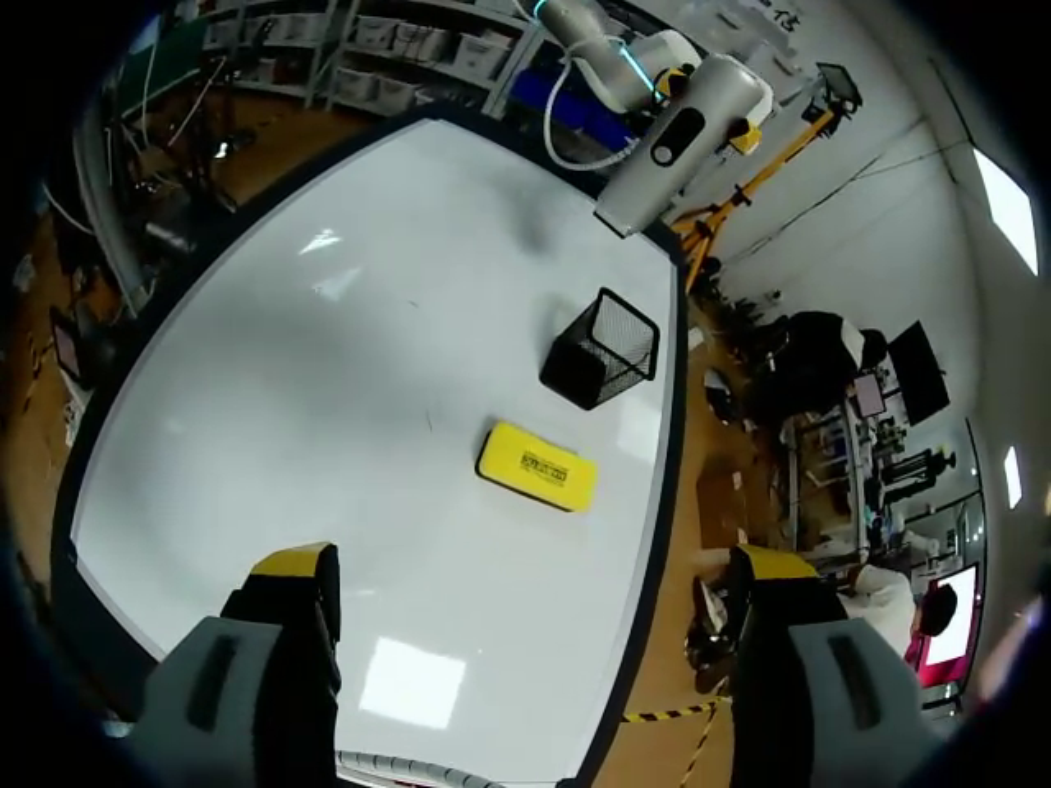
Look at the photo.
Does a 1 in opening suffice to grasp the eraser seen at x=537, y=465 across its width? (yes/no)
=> No.
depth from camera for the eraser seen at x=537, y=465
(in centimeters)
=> The camera is 30.3 cm from the eraser seen at x=537, y=465.
